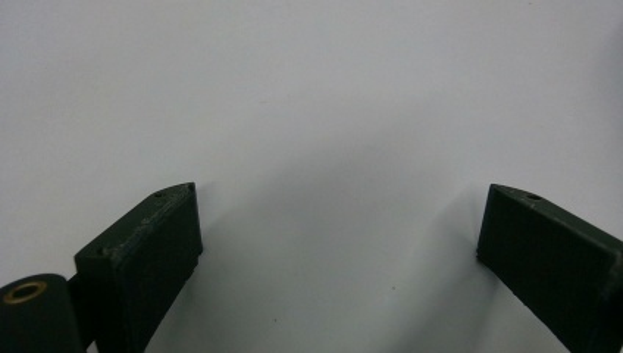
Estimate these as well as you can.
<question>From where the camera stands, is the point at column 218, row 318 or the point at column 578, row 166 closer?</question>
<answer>the point at column 218, row 318</answer>
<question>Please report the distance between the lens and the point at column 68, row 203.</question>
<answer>approximately 110 mm</answer>
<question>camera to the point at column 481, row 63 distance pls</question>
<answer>approximately 140 mm</answer>
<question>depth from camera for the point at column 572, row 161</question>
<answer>approximately 117 mm</answer>
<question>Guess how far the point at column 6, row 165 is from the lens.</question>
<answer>approximately 118 mm</answer>
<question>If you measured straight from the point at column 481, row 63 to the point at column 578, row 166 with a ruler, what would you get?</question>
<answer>approximately 57 mm</answer>
